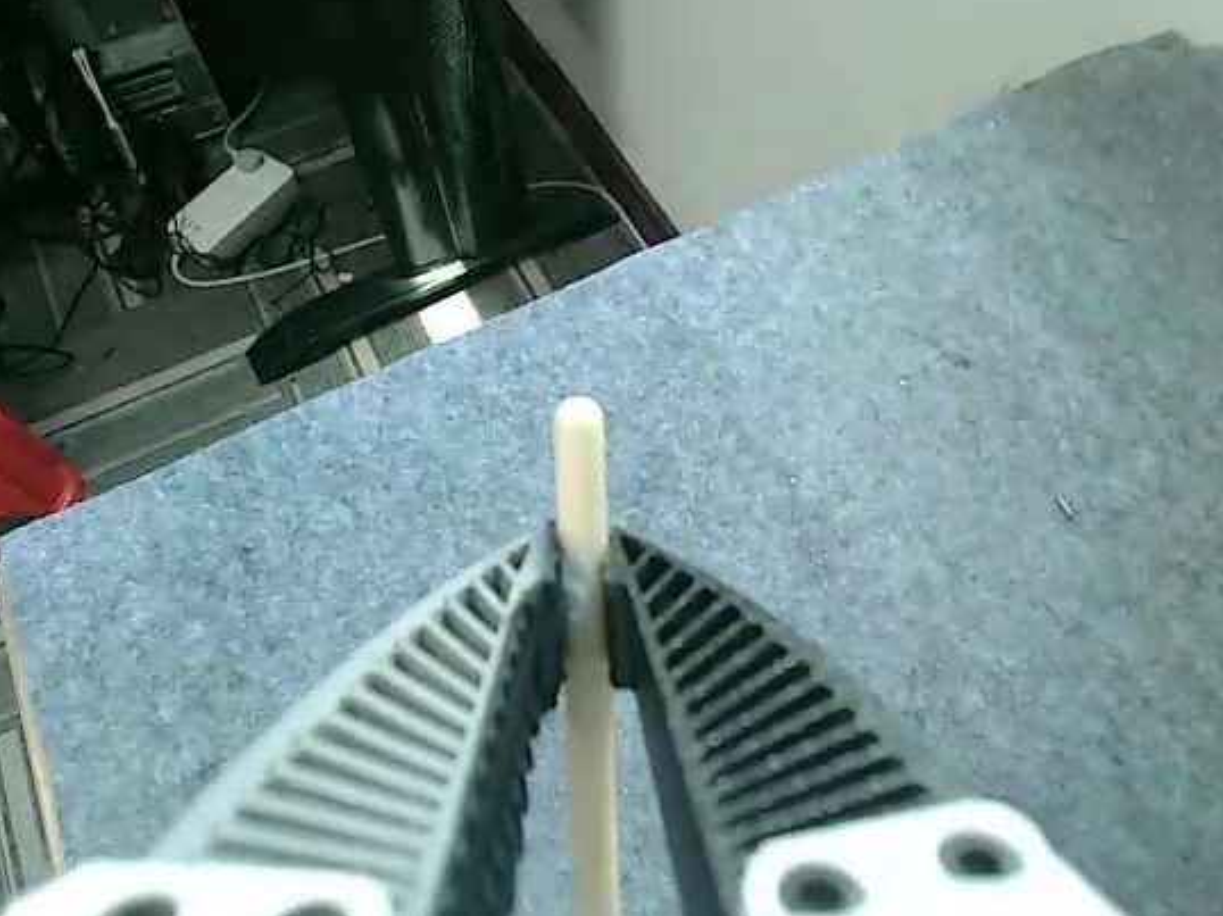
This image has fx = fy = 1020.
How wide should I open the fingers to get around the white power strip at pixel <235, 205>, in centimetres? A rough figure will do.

About 10 centimetres.

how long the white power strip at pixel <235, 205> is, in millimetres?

About 169 millimetres.

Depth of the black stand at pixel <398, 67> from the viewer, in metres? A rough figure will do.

About 1.07 metres.

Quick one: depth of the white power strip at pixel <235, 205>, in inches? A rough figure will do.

About 54 inches.

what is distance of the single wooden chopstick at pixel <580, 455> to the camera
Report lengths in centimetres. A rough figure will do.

About 13 centimetres.

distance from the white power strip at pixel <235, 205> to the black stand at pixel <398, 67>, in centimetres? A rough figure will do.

About 44 centimetres.

